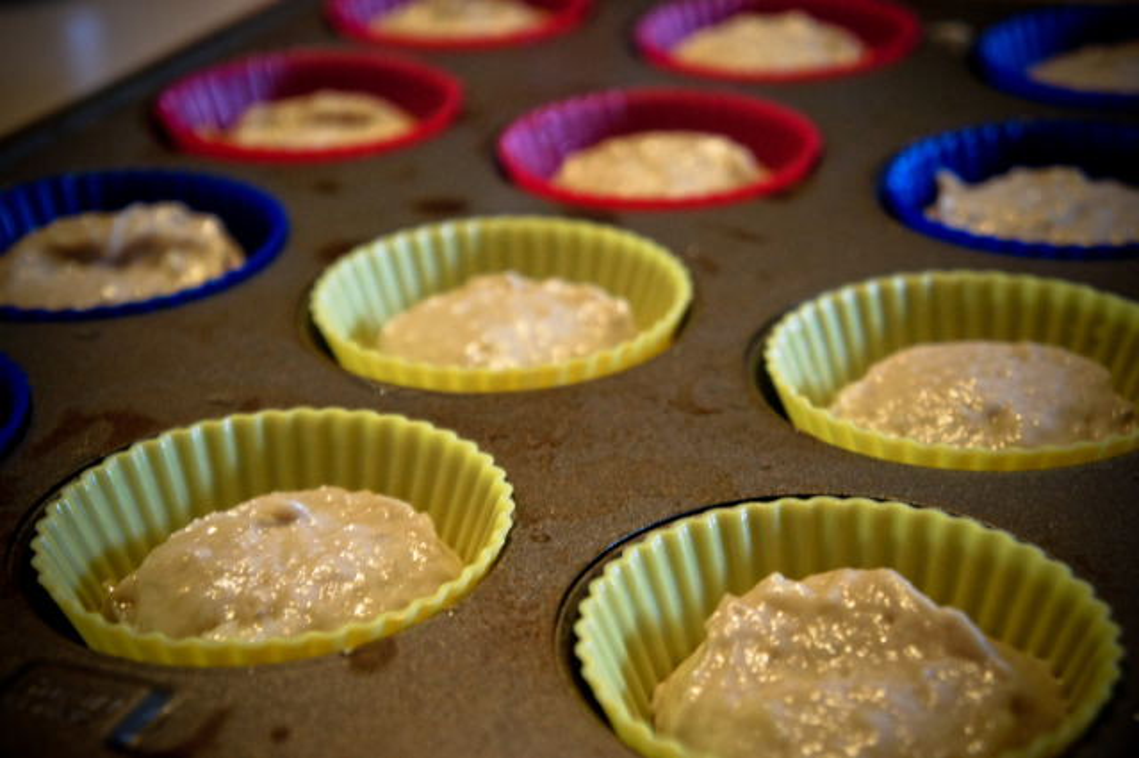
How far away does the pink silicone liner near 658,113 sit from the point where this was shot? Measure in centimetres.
43.2 centimetres

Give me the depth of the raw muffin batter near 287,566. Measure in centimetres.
27.8 centimetres

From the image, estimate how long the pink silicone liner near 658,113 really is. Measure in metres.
0.071 metres

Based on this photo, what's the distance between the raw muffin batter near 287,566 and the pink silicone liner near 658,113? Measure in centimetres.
18.7 centimetres

